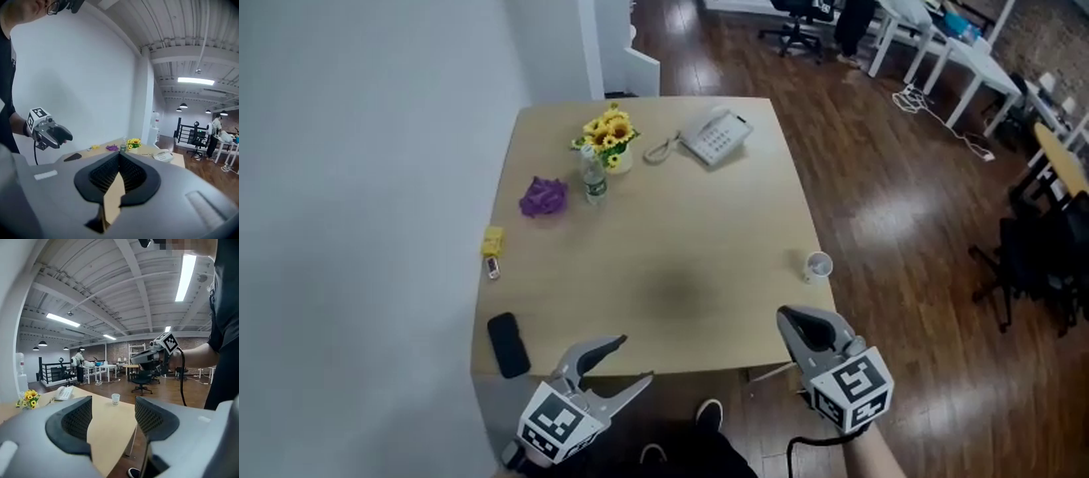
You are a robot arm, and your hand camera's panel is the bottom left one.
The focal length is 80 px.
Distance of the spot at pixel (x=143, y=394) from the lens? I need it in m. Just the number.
2.267
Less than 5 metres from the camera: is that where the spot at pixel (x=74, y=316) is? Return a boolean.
True
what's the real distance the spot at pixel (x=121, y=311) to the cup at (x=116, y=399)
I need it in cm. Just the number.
311.1
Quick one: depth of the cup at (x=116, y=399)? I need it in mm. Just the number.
608
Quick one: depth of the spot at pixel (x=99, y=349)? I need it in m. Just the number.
5.511
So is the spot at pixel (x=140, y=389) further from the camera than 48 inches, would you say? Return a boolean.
True
